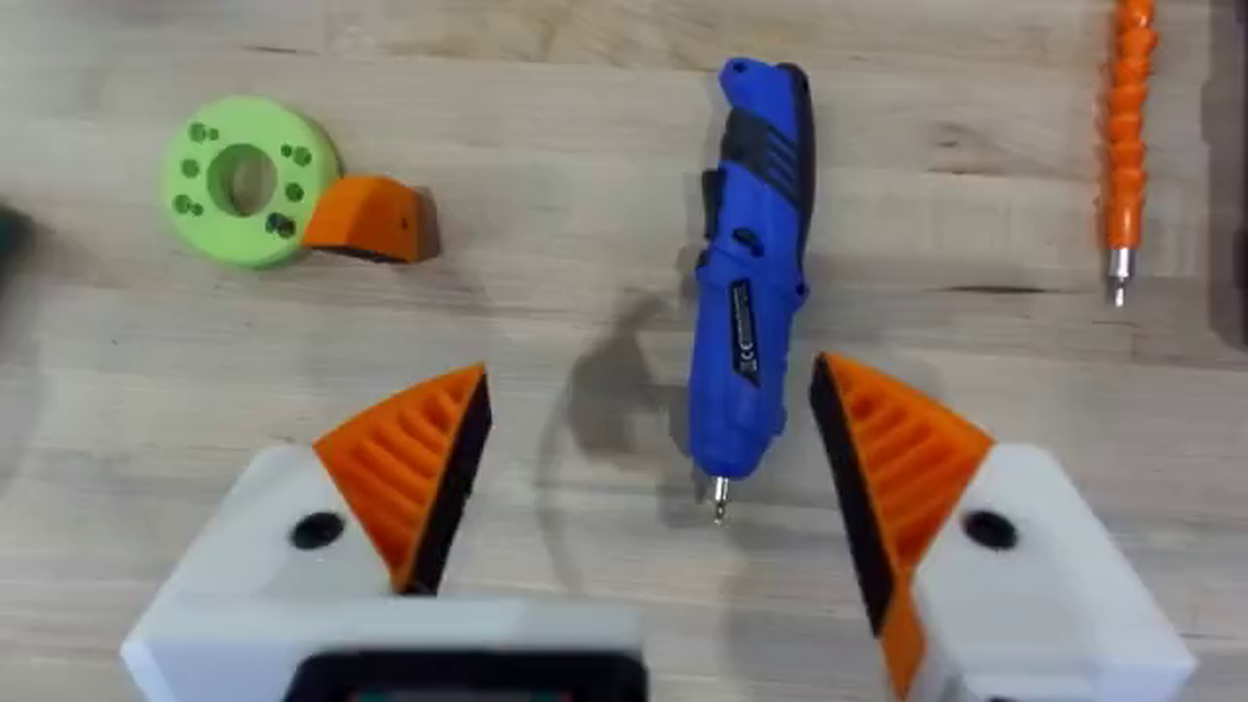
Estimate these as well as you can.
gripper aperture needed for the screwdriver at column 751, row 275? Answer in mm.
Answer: About 55 millimeters across.
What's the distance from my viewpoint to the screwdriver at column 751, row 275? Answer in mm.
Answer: Somewhere near 338 millimeters.
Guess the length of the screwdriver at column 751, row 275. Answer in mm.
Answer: 200 millimeters, roughly.
